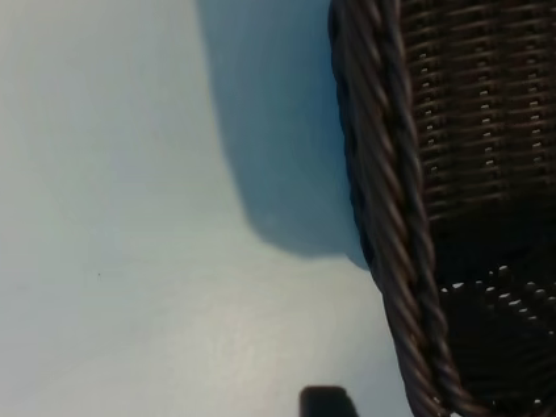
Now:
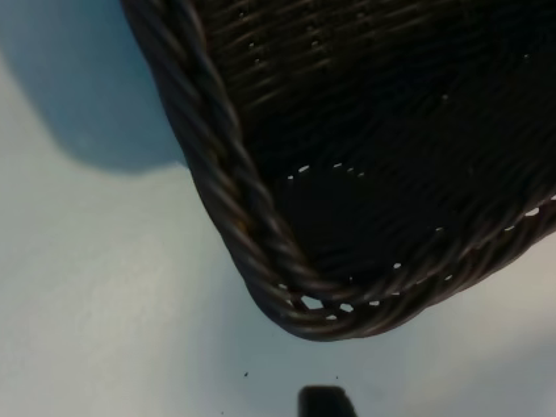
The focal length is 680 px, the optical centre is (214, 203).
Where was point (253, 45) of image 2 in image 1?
[435, 169]
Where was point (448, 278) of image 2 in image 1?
out of view
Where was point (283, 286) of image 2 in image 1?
[437, 399]
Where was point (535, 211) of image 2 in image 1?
out of view
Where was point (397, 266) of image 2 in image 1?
[537, 402]
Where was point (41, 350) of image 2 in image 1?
[194, 390]
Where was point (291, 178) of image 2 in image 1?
[444, 291]
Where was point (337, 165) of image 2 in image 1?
[490, 288]
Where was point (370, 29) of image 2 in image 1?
[544, 173]
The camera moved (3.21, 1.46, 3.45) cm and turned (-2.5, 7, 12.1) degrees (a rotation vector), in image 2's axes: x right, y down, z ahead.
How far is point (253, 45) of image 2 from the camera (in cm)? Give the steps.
In image 1: (435, 169)
Lens distortion: small
With the camera's turn undone = (435, 169) rotated by (2.5, -7, -12.1) degrees = (333, 105)
Disparity in x = 333 - 253 = 80 px
Pixels from centre = 333 - 214 = 119 px
Depth = (focal length * move right - pixels from centre * move ahead) / disparity = (680 * 3.21 - 119 * 3.45) / 80 = (2182.8 - 410.55) / 80 = 1772.25 / 80 = 22.2 cm
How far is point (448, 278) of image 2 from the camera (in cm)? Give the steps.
In image 1: out of view, so can't triangulate
Depth: about 18.7 cm
